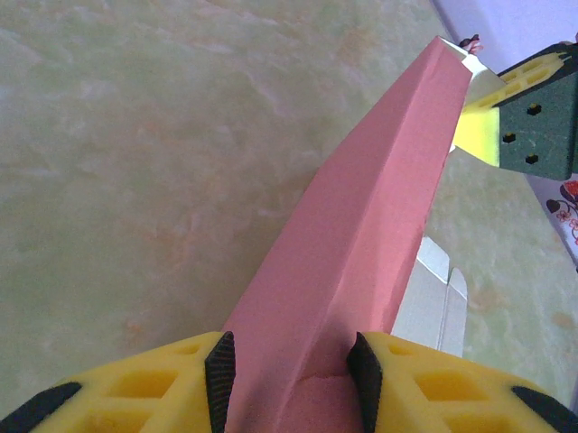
Give me the range from the camera to the spot at (157, 266). Give it in centimeters. -> 19.1 centimeters
Give me the range from the camera to the spot at (412, 290). Give it in centimeters. -> 29.7 centimeters
Give me the range from the camera to the spot at (475, 192). Give it in centimeters. -> 42.1 centimeters
Give me the range from the camera to the spot at (374, 140). Give it in centimeters. -> 15.9 centimeters
Give me the range from the camera to the spot at (511, 215). Give it in centimeters. -> 45.9 centimeters
Give me the range from the camera to the spot at (394, 39). Give it in centimeters. -> 42.6 centimeters
